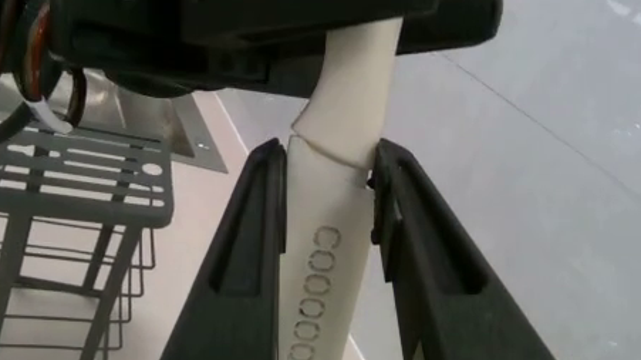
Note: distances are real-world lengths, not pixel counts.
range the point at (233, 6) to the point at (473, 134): 53 centimeters
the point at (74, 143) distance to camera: 31 centimeters
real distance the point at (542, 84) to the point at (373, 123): 50 centimeters
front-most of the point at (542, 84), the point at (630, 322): the point at (630, 322)
